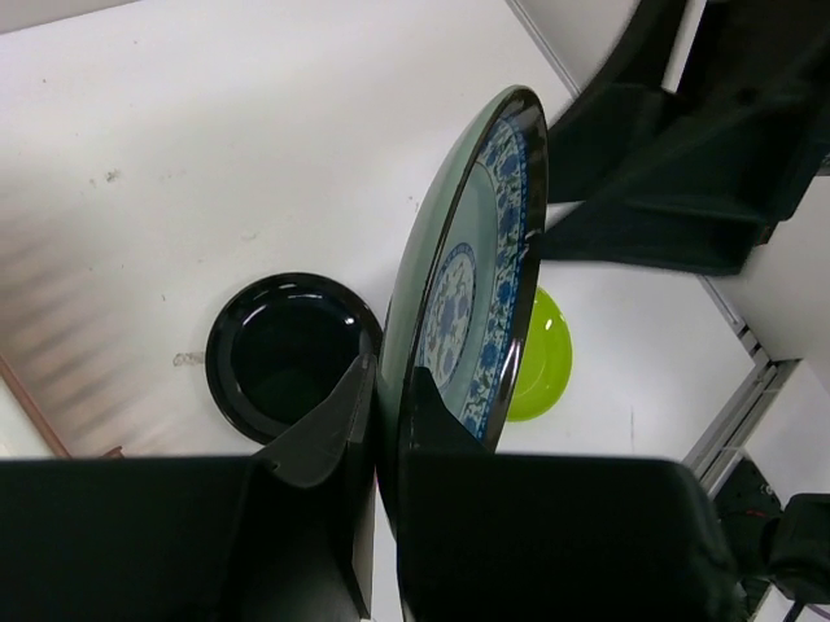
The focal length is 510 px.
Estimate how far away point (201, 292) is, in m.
0.424
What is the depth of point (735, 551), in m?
0.520
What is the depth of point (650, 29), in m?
0.205
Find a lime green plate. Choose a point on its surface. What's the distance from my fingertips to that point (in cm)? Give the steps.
Where the fingertips would meet: at (394, 372), depth ≈ 14.9 cm
Lime green plate: at (549, 353), depth ≈ 52.8 cm
Forward = object depth - fingertip depth = 52.8 - 14.9 = 37.9 cm
Right of the fingertips ≈ 14.5 cm
Down from the fingertips ≈ 2.2 cm
Straight-line distance = √(forward² + right² + down²) = √(37.9² + 14.5² + 2.2²) = 40.6 cm
